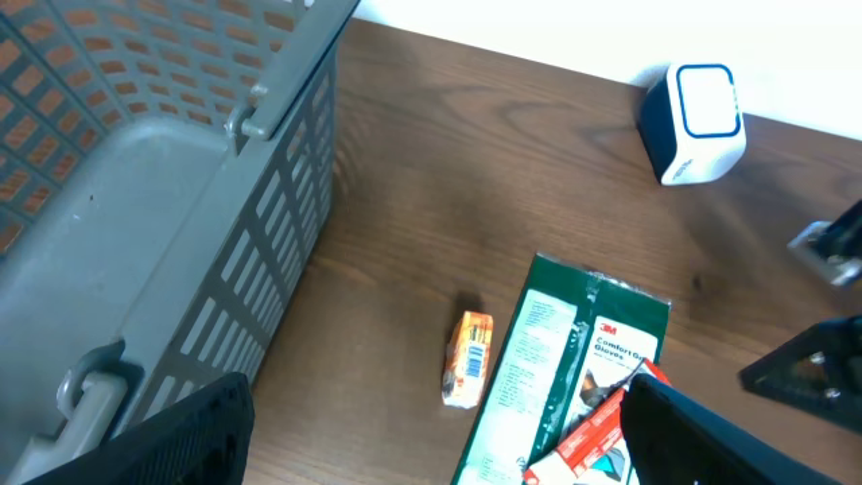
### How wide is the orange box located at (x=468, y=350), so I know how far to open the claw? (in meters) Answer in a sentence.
My estimate is 0.04 m.

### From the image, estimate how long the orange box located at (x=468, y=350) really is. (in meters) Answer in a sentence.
That's around 0.08 m.

